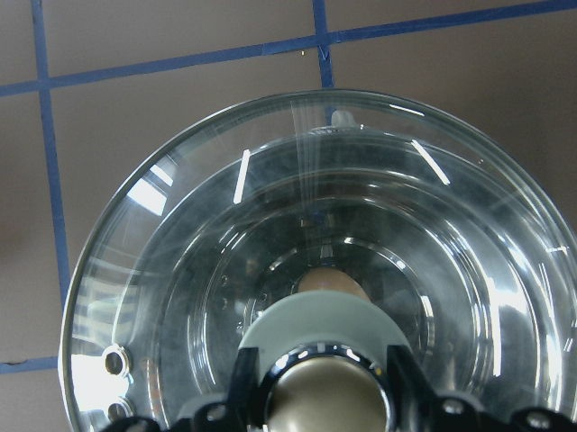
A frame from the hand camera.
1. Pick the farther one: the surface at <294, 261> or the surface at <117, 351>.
The surface at <294, 261> sits farther back.
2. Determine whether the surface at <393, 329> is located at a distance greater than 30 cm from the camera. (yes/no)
no
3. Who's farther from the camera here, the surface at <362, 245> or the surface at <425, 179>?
The surface at <362, 245> is farther.
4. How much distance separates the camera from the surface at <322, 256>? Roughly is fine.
Maybe 29 cm.
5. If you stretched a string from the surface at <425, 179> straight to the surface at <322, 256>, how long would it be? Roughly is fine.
Just about 9 cm.
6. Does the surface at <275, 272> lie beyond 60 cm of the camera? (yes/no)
no
